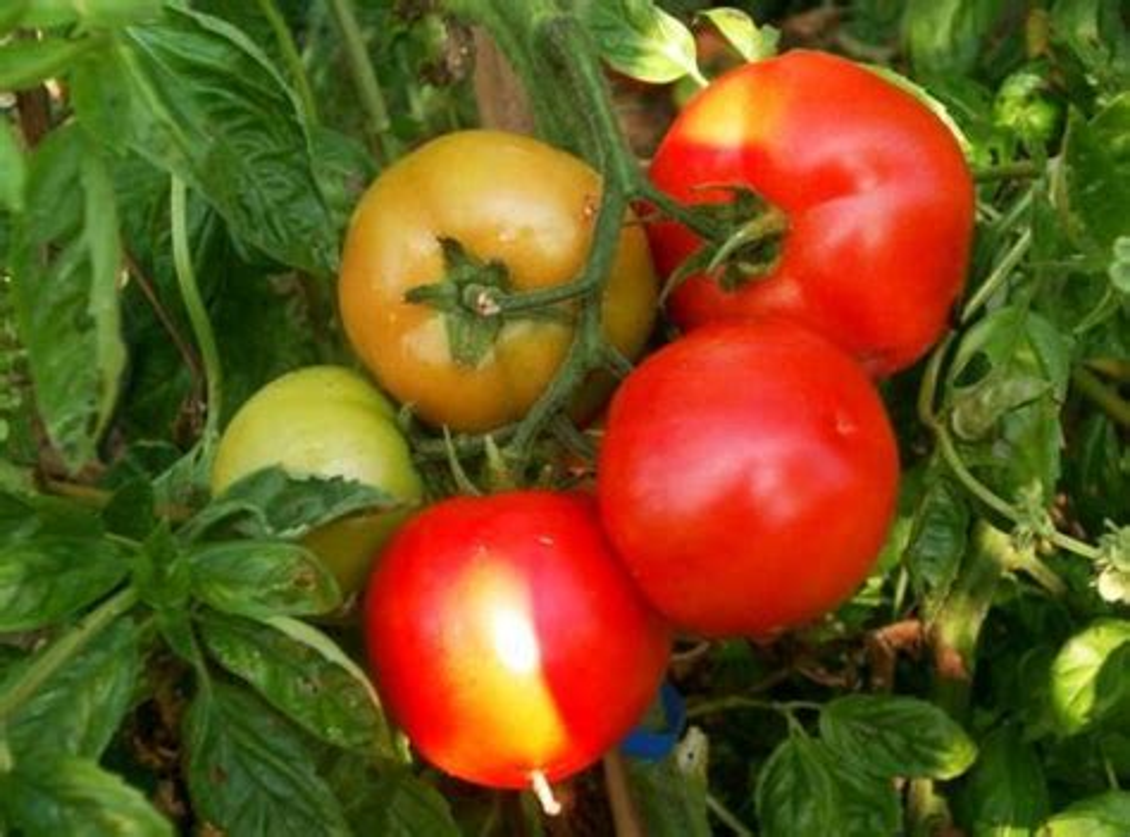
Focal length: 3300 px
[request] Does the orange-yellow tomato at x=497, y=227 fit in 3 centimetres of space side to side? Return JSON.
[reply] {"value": false}
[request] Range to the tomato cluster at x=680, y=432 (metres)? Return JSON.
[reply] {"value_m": 0.69}
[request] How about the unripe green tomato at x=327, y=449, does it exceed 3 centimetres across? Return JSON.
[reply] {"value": true}
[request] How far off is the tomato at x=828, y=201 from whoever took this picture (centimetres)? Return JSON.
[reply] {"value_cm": 73}
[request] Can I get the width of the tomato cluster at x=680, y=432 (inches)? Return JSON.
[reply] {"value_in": 7}
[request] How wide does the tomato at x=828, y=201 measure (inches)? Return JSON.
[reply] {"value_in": 3}
